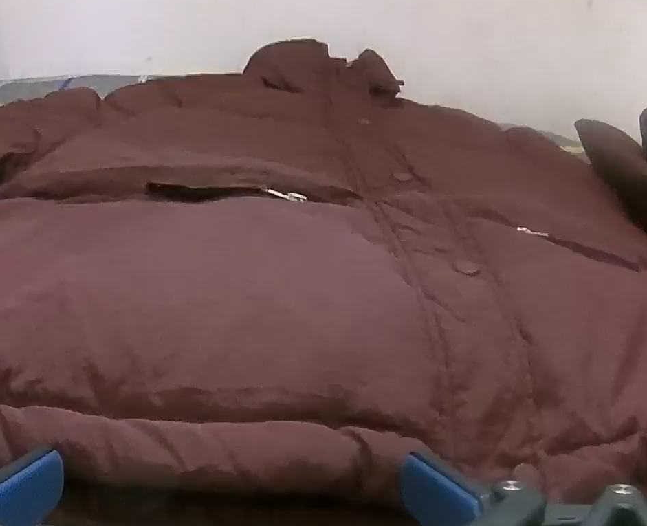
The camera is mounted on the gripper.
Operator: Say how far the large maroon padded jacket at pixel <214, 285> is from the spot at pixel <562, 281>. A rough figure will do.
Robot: About 19 centimeters apart.
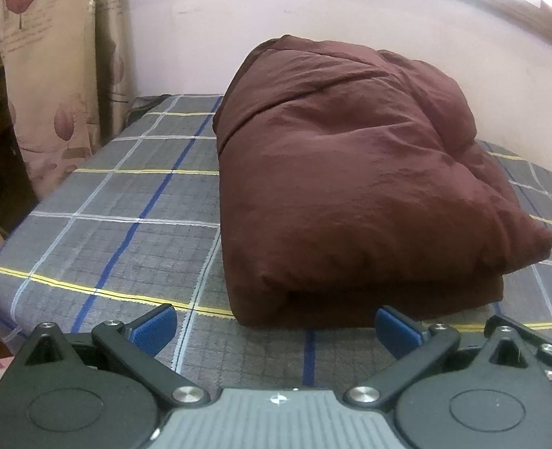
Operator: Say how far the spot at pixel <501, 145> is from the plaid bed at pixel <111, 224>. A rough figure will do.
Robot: About 83 centimeters apart.
